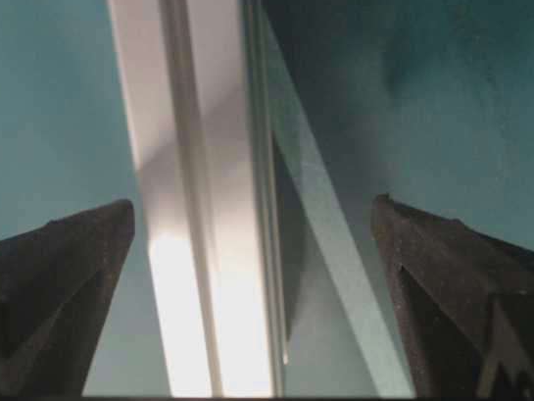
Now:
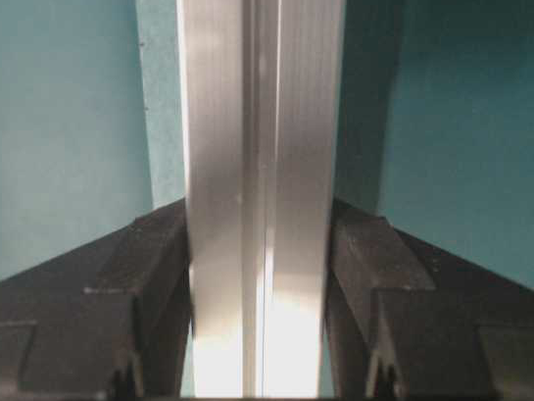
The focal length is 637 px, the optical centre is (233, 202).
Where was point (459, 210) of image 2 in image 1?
out of view
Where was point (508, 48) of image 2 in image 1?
out of view
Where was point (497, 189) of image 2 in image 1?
out of view
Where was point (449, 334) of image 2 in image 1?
on the gripper
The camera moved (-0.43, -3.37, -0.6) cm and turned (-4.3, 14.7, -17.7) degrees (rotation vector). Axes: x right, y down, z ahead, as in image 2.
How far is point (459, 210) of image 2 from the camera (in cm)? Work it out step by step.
Same point in image 1: out of view, so can't triangulate
Depth by eye ≈ 20.8 cm
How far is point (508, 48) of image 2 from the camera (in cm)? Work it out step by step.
Same point in image 1: out of view, so can't triangulate
Depth by eye ≈ 18.3 cm
